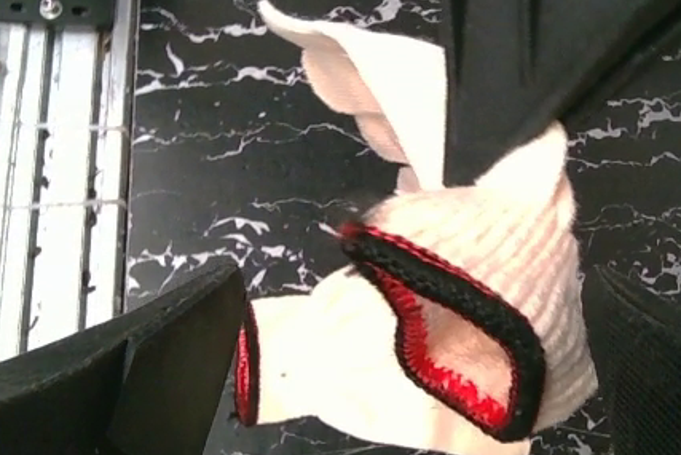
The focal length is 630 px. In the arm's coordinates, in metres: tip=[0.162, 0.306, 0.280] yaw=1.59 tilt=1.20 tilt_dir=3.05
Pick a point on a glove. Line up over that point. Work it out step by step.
Glove: at (442, 344)
Spot straight below the gripper: (413, 277)
Error right in the image ~ 0.003 m
Error up in the image ~ -0.017 m
Image right, in the arm's axes = (cos(yaw), sin(yaw)) = (cos(1.59), sin(1.59)) = (-0.019, 1.000)
Image up, in the arm's axes = (-sin(yaw), cos(yaw)) = (-1.000, -0.019)
Move = error right * image right + error up * image up = 0.003 * (-0.019, 1.000) + (-0.017) * (-1.000, -0.019) = (0.017, 0.003) m
Target = tip + move = (0.162, 0.306) + (0.017, 0.003) = (0.179, 0.309) m
Distance to move = sqrt(0.017**2 + 0.003**2) = 0.017 m
Lined up already (within 0.02 m)? 0.017 < 0.02, so yes
